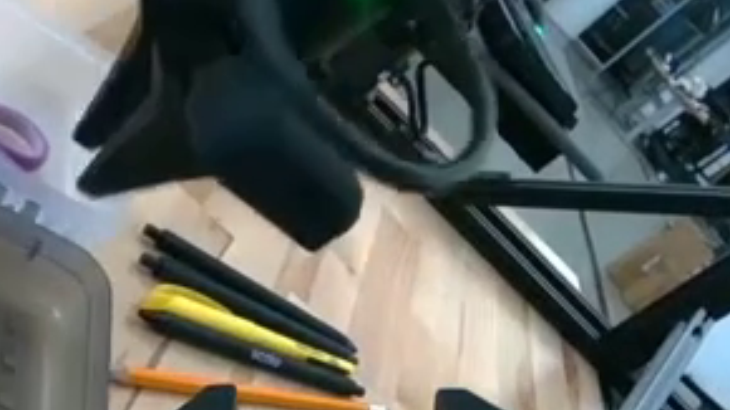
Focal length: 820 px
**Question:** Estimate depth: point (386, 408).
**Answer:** 0.444 m

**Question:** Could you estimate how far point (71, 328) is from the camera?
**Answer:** 0.306 m

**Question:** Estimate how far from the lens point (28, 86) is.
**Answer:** 0.391 m

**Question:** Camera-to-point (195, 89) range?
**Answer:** 0.236 m

